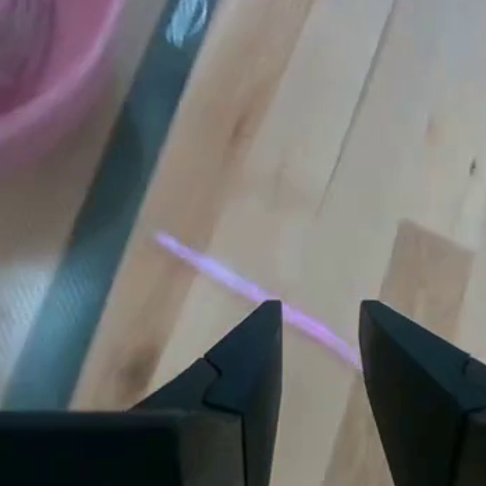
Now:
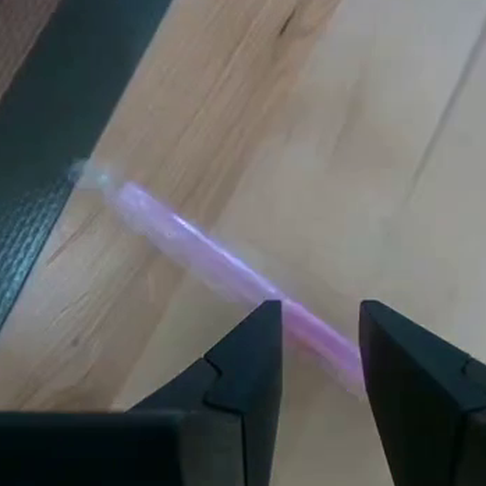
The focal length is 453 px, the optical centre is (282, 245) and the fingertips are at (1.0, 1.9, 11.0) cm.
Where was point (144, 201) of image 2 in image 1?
[168, 240]
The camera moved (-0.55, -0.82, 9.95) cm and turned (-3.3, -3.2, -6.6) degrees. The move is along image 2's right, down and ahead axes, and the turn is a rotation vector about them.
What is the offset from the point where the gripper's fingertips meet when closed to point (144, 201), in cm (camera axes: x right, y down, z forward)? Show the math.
Same point in image 1: (168, 240)
Lens distortion: small
Without the rotation = (168, 240) rotated by (3.3, 3.2, 6.6) degrees = (197, 203)
Disparity in x = 197 − 144 = 53 px
Pixels from centre = 197 − 282 = -85 px
Depth = (focal length × move right − pixels from centre × move ahead) ÷ disparity = (453 × (-0.55) − (-85) × 9.95) ÷ 53 = (-249.15 − (-845.75)) ÷ 53 = 596.6 ÷ 53 = 11.3 cm
Right of the camera = (x − centre x) × depth ÷ focal length = (144 − 282) × 11.3 ÷ 453 = -3.4 cm
Down from the camera = (y − centre y) × depth ÷ focal length = (201 − 245) × 11.3 ÷ 453 = -1.1 cm
Offset = (right, down, depth) − fingertips = (-3.4, -1.1, 11.3) − (1.0, 1.9, 11.0) = (-4.4, -3.0, 0.3) cm
Would the fingertips close on that exact spot? no
